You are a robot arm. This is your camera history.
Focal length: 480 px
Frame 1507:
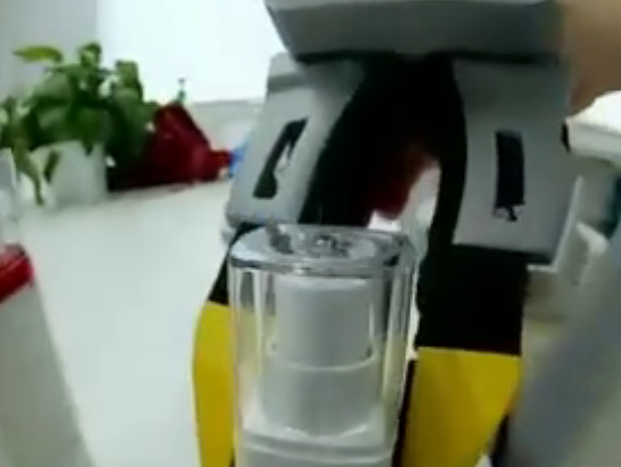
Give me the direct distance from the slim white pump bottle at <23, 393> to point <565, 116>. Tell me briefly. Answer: Straight line: 7.5 inches.
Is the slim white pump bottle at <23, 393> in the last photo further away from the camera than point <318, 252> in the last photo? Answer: yes
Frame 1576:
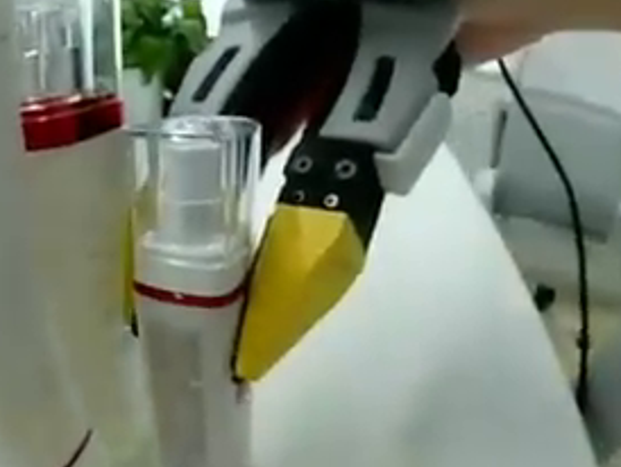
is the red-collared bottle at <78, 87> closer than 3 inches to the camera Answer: no
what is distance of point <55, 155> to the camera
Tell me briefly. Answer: Its depth is about 4.5 inches.
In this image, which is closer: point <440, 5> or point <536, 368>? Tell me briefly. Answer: Point <440, 5>, it seems.
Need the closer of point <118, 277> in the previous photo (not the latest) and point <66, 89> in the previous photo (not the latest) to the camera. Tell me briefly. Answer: Point <118, 277> in the previous photo (not the latest), by the look of it.
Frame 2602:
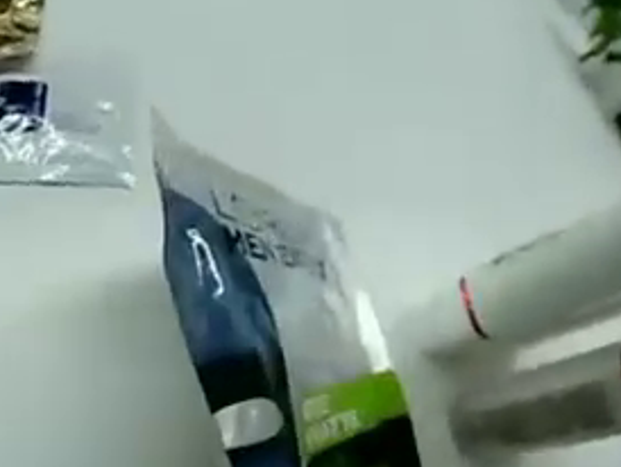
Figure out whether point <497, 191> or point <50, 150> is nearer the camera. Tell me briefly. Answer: That's point <50, 150>.
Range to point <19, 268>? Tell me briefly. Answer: The depth is 4.7 inches.
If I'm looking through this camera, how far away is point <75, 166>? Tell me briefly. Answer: The camera is 5.7 inches from point <75, 166>.
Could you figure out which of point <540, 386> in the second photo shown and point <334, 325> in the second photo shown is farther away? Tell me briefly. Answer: That would be point <334, 325> in the second photo shown.
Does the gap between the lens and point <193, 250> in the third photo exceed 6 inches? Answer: no
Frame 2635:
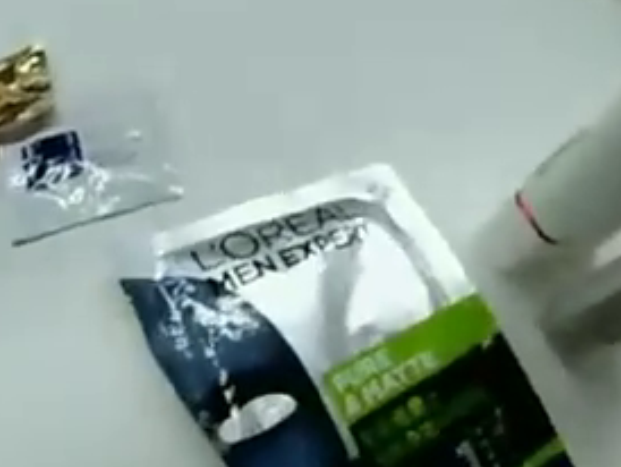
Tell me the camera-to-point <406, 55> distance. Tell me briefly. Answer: Approximately 10.1 inches.
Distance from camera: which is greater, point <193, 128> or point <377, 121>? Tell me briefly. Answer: Farther: point <377, 121>
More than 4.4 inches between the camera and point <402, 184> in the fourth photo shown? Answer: yes
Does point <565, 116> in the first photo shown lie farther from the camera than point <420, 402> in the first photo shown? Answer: yes
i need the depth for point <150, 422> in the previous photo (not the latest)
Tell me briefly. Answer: That's 4.7 inches.
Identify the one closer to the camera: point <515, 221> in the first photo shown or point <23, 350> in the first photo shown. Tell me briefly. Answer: Should be point <515, 221> in the first photo shown.
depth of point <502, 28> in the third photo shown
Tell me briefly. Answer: 21.6 inches or so.
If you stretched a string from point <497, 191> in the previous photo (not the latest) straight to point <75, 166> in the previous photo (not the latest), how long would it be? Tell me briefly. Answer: Close to 10.0 inches.
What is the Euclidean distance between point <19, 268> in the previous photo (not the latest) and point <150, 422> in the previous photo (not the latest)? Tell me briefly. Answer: My estimate is 2.3 inches.
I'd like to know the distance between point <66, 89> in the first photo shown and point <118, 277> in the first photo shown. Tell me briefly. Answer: approx 20.5 inches
